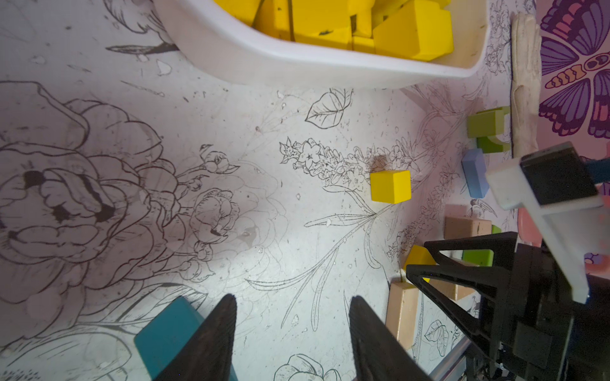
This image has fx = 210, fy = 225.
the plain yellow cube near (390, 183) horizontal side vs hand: Right.
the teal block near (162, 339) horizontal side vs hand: Left.
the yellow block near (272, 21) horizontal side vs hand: Left.
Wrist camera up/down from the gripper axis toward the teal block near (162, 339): Down.
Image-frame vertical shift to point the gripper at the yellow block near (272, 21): Up.
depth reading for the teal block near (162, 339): 0.114 metres.
